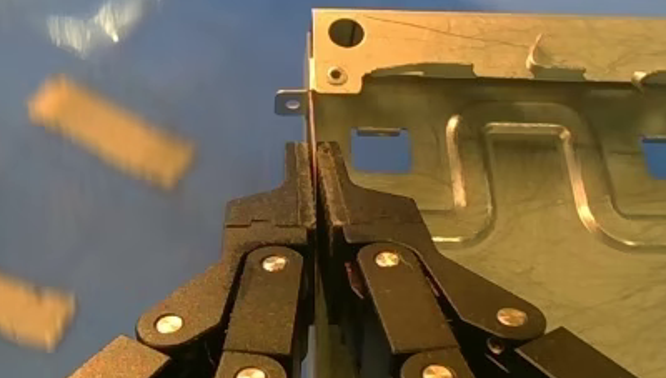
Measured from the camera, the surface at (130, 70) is 9.8 inches away.
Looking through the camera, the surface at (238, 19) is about 10.6 inches away.
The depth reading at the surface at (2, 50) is 9.6 inches.
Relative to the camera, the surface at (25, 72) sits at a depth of 9.5 inches.
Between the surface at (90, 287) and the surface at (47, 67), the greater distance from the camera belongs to the surface at (47, 67).
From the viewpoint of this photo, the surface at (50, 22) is 9.9 inches away.
